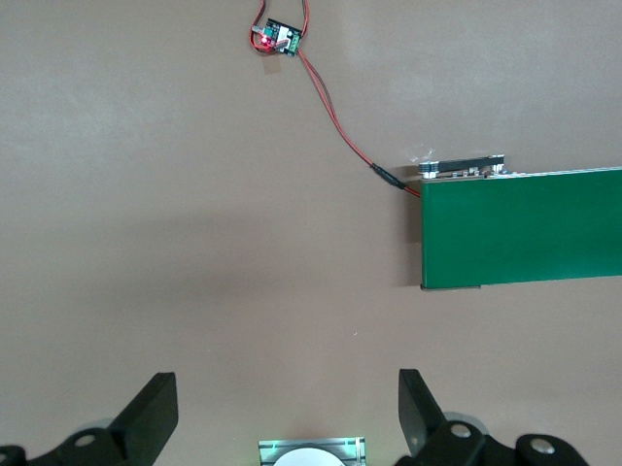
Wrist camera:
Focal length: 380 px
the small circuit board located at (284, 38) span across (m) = 0.05
